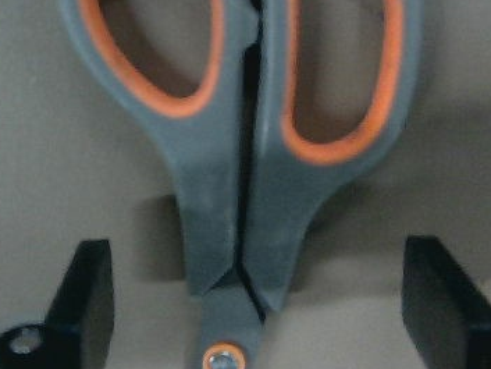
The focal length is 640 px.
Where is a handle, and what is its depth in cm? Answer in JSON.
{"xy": [299, 170], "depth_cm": 15.8}
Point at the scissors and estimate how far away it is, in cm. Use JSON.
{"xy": [244, 229], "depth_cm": 16.3}
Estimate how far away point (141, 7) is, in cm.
16.1
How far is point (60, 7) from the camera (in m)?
0.156
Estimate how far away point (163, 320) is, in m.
0.174
